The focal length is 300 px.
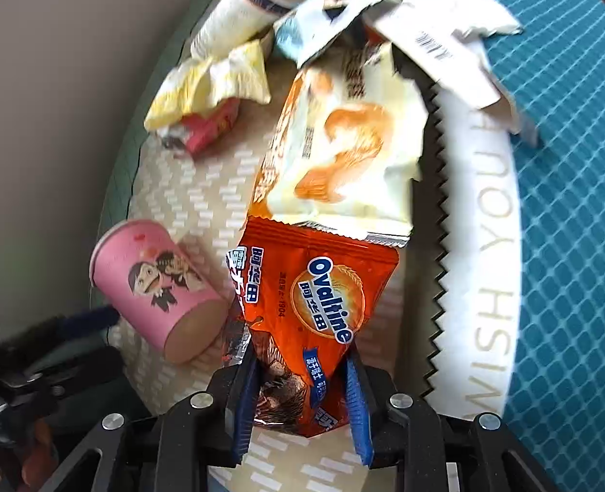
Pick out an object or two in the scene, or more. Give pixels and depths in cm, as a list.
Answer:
- orange Ovaline wrapper (314, 307): 9.6 cm

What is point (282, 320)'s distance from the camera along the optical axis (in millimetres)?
97

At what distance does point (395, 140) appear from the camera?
0.387 ft

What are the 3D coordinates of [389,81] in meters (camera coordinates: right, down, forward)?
(0.042, -0.081, 0.126)

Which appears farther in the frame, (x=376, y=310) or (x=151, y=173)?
(x=151, y=173)

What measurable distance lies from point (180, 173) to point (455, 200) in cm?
20.8

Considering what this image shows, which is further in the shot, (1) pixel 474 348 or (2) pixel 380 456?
(1) pixel 474 348

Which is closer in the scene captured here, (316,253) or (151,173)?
(316,253)

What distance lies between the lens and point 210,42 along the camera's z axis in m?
0.195

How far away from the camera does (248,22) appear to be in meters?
0.174

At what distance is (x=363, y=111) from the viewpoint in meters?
0.130

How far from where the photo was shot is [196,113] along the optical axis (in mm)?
172

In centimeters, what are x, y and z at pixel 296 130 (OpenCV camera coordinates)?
(-0.3, -6.1, 14.9)

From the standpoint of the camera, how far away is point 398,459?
5.9 cm

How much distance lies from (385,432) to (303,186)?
10.7 centimetres

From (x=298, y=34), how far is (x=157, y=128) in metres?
0.114

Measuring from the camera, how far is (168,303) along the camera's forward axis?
0.142m

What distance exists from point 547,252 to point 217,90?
203 millimetres
